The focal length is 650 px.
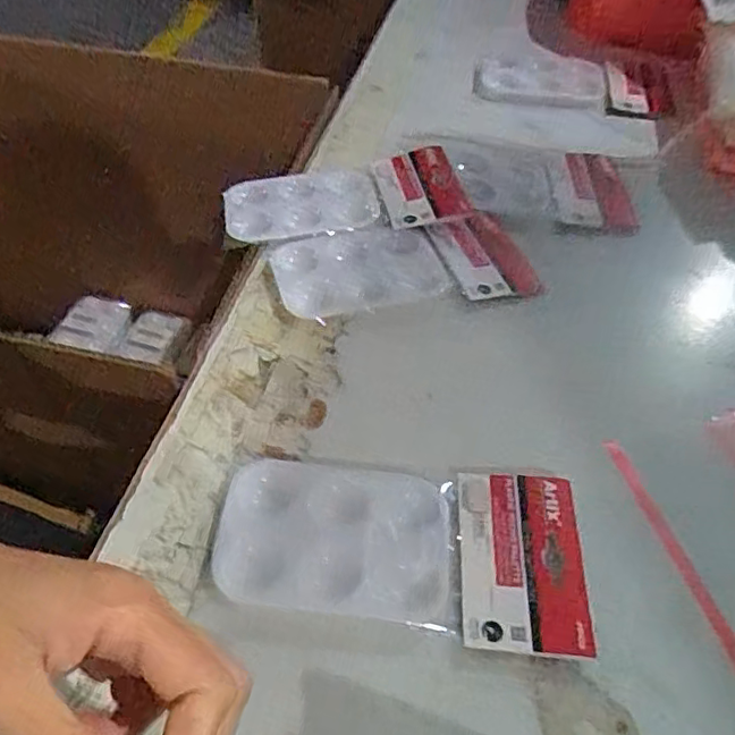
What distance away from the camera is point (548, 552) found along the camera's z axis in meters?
0.356

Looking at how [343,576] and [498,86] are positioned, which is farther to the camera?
[498,86]

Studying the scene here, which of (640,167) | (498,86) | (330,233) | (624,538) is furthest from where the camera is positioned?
(498,86)

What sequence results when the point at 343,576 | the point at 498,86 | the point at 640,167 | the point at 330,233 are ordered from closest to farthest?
the point at 343,576 → the point at 330,233 → the point at 640,167 → the point at 498,86

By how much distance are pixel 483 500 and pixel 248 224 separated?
299mm

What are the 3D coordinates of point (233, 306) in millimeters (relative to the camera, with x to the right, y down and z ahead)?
(-101, -45, 486)

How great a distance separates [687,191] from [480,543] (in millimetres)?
427

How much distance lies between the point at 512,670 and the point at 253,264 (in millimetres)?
336

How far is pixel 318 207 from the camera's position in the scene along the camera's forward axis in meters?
0.537

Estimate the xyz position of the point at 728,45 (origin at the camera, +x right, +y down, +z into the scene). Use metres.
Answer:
(0.336, -0.300, 0.653)

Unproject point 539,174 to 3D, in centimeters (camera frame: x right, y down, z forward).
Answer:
(14.9, -16.9, 59.5)

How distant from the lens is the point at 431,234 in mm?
520

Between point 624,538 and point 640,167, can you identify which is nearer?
point 624,538

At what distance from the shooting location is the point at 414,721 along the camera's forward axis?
30.5 centimetres

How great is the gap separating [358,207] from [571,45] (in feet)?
2.040

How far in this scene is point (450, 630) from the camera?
12.92 inches

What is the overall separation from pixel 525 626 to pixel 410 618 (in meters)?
0.057

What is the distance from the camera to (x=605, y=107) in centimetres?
66.6

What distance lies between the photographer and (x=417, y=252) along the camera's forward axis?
50.9 cm

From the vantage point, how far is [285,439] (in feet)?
1.327

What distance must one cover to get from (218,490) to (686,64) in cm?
61.6

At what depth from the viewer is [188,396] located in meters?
0.422

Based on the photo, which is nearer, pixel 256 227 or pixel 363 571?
pixel 363 571
